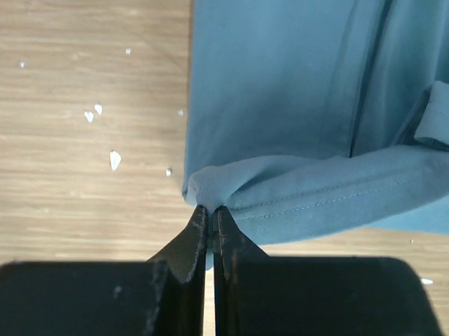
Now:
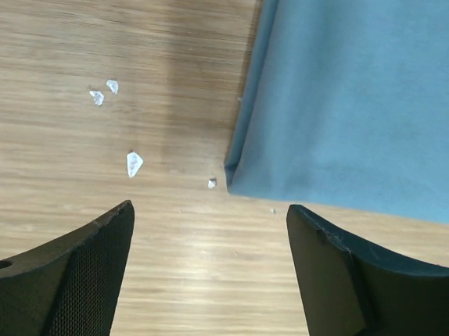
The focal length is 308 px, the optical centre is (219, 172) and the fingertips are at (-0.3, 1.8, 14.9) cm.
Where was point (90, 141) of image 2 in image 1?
[85, 146]
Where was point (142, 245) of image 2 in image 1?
[125, 222]
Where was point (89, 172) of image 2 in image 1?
[86, 167]
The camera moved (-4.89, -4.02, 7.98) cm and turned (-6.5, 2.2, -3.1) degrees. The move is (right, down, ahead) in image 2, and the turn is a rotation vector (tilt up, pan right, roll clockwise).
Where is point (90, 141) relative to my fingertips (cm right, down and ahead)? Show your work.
Same point in image 1: (85, 146)
Lens distortion: small
Without the rotation = (85, 146) rotated by (6.5, -2.2, 3.1) degrees = (71, 102)
Shift in y = 102 - 141 = -39 px
Pixels from centre = 102 - 172 = -70 px
Depth = (focal length · move down - pixels from centre · move ahead) / shift = (308 · (-4.02) - (-70) · 7.98) / (-39) = (-1238.16 - (-558.6)) / (-39) = -679.56 / (-39) = 17.4 cm
Right of the camera = (x - centre x) · depth / focal length = (90 - 219) · 17.4 / 308 = -7.3 cm
Down from the camera = (y - centre y) · depth / focal length = (141 - 172) · 17.4 / 308 = -1.8 cm
From the fingertips = (right, down, depth) - fingertips = (-7.3, -1.8, 17.4) - (-0.3, 1.8, 14.9) = (-7.0, -3.6, 2.5) cm
If I closed now, would that point be between the fingertips? no
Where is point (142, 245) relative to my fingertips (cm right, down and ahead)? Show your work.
Same point in image 1: (125, 222)
Lens distortion: small
Without the rotation = (125, 222) rotated by (6.5, -2.2, 3.1) degrees = (111, 182)
Shift in y = 182 - 245 = -63 px
Pixels from centre = 182 - 172 = 10 px
Depth = (focal length · move down - pixels from centre · move ahead) / shift = (308 · (-4.02) - 10 · 7.98) / (-63) = (-1238.16 - 79.8) / (-63) = -1317.96 / (-63) = 20.9 cm
Right of the camera = (x - centre x) · depth / focal length = (142 - 219) · 20.9 / 308 = -5.2 cm
Down from the camera = (y - centre y) · depth / focal length = (245 - 172) · 20.9 / 308 = 5.0 cm
From the fingertips = (right, down, depth) - fingertips = (-5.2, 5.0, 20.9) - (-0.3, 1.8, 14.9) = (-4.9, 3.2, 6.0) cm
If I closed now, would that point be between the fingertips? no
